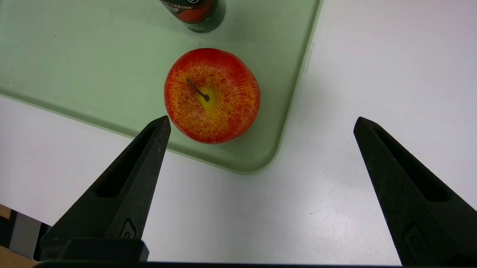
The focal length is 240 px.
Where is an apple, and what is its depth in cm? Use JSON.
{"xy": [211, 86], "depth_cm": 18.2}
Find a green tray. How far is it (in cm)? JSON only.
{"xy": [91, 50], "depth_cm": 27.6}
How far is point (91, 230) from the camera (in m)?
0.061
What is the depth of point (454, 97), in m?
0.209
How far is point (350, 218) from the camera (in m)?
0.229
